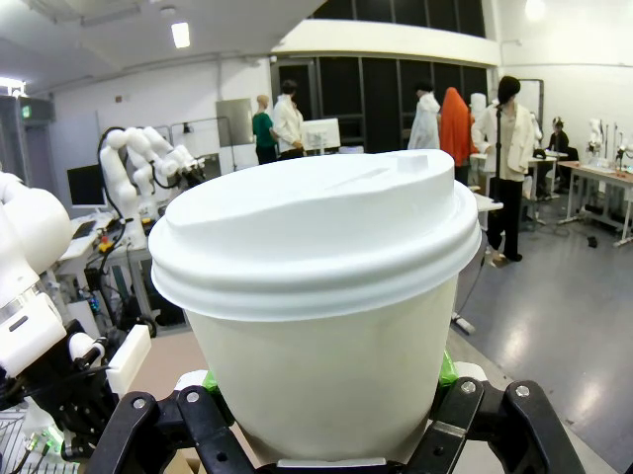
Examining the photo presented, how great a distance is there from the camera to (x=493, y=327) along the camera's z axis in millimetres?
2271

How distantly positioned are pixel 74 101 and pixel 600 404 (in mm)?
7531

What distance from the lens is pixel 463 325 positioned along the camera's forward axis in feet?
7.32

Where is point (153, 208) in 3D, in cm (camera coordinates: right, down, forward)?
(-126.5, -28.6, 259.7)

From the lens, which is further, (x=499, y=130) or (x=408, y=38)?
(x=408, y=38)

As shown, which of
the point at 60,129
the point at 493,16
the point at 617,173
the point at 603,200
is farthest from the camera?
the point at 493,16

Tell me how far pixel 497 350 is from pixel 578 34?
526.2 centimetres

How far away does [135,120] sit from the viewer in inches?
211.32

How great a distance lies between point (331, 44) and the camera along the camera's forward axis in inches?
228.80

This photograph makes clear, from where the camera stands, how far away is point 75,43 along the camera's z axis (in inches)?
109.09

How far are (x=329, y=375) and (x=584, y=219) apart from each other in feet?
18.19

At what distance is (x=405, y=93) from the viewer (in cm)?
655.2

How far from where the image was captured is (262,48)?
5411 millimetres

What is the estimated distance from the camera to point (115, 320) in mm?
2129

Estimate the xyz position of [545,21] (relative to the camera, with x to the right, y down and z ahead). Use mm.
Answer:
(3942, -3871, 4405)

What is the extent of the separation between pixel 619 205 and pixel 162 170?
17.157 feet

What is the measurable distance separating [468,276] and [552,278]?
827mm

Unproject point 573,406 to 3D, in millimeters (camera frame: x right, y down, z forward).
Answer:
(1406, 882, 1470)

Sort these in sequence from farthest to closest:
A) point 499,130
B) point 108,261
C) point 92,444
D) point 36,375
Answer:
point 499,130 > point 108,261 > point 92,444 > point 36,375

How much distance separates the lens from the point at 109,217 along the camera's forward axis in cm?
256.8

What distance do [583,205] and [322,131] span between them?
13.123 feet

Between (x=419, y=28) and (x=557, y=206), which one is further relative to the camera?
(x=419, y=28)

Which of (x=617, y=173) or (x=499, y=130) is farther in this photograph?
(x=617, y=173)
